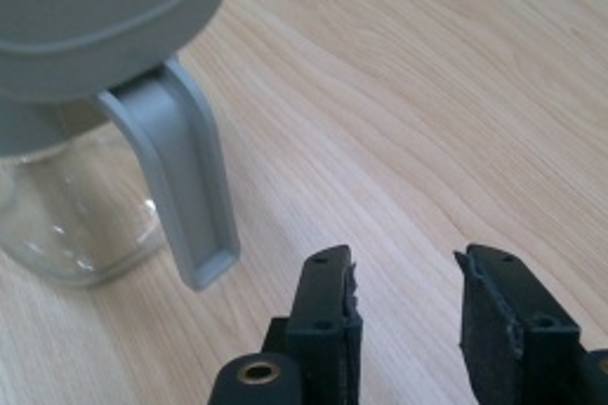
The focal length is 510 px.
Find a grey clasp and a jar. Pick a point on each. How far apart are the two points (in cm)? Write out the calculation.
Grey clasp: pixel (184, 182), depth ≈ 13.7 cm
Jar: pixel (60, 222), depth ≈ 20.4 cm
Difference across the image ≈ 7.4 cm
Depth difference = 20.4 - 13.7 = 6.7 cm
Distance = √(difference across the image² + depth difference²) = √(7.4² + 6.7²) = 10.0 cm
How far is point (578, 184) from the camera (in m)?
0.257
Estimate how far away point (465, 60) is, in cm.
30.6
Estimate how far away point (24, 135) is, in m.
0.128
